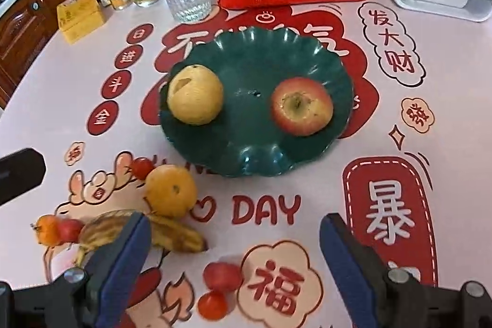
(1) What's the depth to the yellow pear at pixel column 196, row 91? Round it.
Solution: 31 cm
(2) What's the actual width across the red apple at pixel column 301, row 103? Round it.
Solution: 6 cm
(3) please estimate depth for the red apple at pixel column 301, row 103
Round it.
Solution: 29 cm
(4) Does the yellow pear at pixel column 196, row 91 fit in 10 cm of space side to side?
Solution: yep
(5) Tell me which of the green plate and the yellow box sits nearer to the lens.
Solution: the green plate
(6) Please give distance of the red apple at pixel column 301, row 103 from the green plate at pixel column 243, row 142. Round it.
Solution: 8 cm
